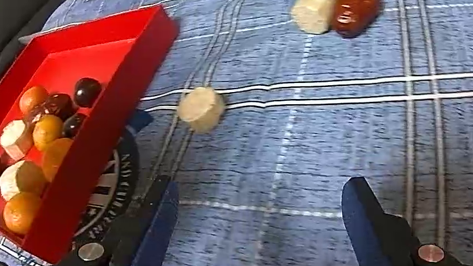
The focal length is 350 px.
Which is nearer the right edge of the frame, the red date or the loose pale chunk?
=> The red date
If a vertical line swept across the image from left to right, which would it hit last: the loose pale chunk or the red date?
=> The red date
